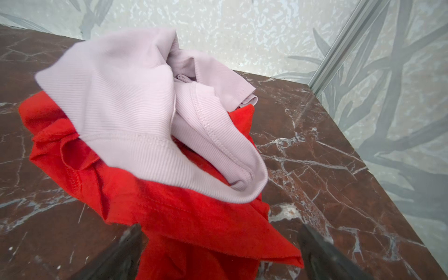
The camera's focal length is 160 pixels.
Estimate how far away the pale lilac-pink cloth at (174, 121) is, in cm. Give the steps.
True span ≈ 19.9 cm
Edges: (71, 47), (264, 185)
Span in pixels = sqrt((264 - 71)^2 + (185 - 47)^2) = 237 px
Distance = focal length * true span / span in pixels = 160 * 19.9 / 237 = 13.4 cm
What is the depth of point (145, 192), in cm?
12.0
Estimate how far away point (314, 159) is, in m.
0.255
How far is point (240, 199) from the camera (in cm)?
11.5
